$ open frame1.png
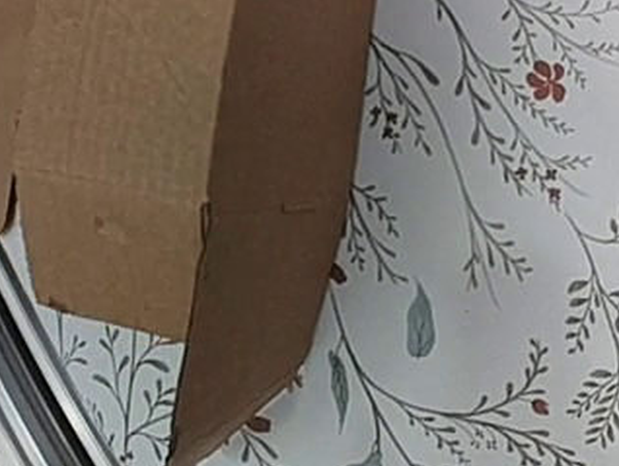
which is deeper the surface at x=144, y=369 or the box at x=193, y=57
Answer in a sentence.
Comparing the surface at x=144, y=369 with the box at x=193, y=57, the object at greater depth is the surface at x=144, y=369.
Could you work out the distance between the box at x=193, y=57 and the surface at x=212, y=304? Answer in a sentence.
From the box at x=193, y=57 to the surface at x=212, y=304 it is 0.059 m.
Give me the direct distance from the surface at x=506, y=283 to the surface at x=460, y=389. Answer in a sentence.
The surface at x=506, y=283 and the surface at x=460, y=389 sit about 0.041 m from each other.
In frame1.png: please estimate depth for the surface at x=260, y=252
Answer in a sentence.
The depth of the surface at x=260, y=252 is 0.177 m.
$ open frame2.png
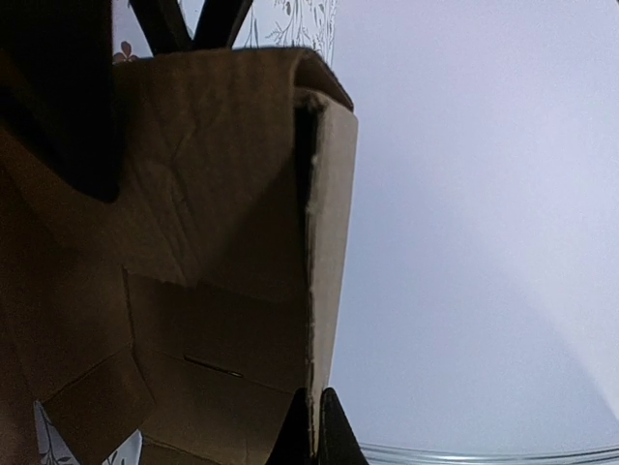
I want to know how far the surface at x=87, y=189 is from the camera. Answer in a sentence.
The distance from the camera to the surface at x=87, y=189 is 0.057 m.
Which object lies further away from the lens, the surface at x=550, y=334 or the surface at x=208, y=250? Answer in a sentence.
Of the pair the surface at x=550, y=334 and the surface at x=208, y=250, the one farther out is the surface at x=550, y=334.
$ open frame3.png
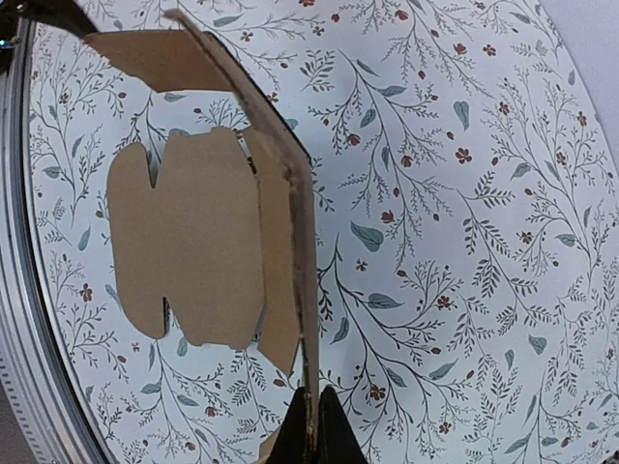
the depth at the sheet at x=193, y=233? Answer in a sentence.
From the lens, the sheet at x=193, y=233 is about 0.254 m away.
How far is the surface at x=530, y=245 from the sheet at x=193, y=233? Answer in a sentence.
Between the surface at x=530, y=245 and the sheet at x=193, y=233, the distance is 0.322 m.
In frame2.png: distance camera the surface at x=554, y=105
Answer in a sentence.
The estimated depth of the surface at x=554, y=105 from the camera is 0.422 m.
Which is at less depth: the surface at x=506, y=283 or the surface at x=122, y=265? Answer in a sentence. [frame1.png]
When the surface at x=506, y=283 and the surface at x=122, y=265 are compared by distance to the camera, the closer is the surface at x=122, y=265.
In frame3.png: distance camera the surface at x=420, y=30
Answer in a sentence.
The surface at x=420, y=30 appears at a camera distance of 0.302 m.
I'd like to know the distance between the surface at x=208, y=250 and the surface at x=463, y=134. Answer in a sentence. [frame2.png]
The surface at x=208, y=250 and the surface at x=463, y=134 are 0.506 m apart.
